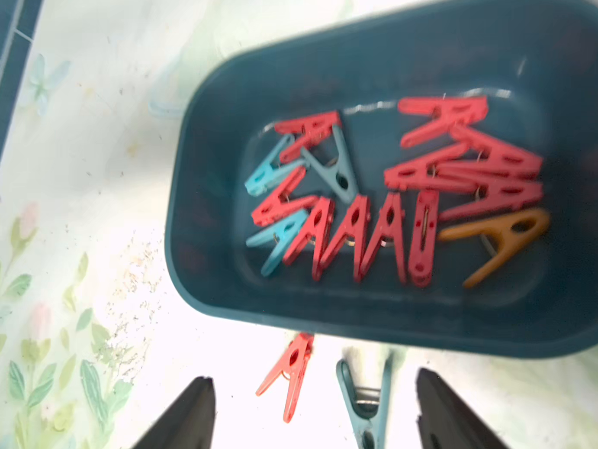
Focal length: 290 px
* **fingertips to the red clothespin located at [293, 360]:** 125 millimetres
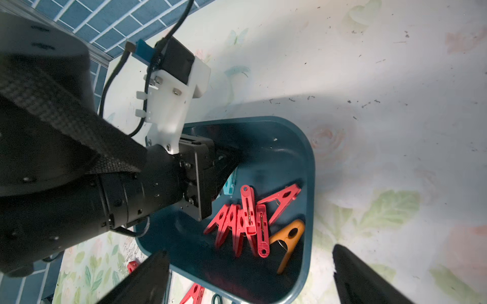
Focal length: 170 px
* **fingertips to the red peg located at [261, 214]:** 123 millimetres
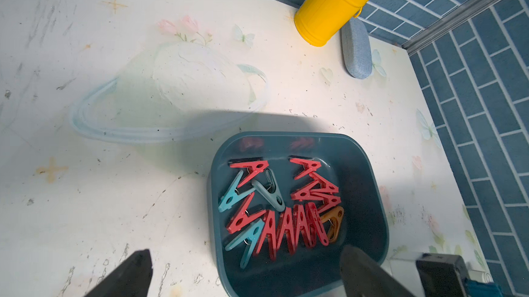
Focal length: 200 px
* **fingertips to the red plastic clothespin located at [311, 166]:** 250 millimetres
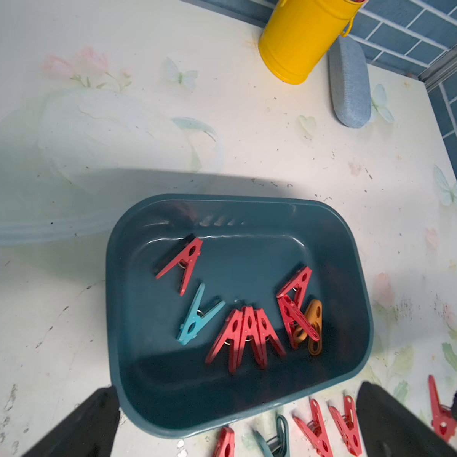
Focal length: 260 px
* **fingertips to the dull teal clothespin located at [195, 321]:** 152 millimetres
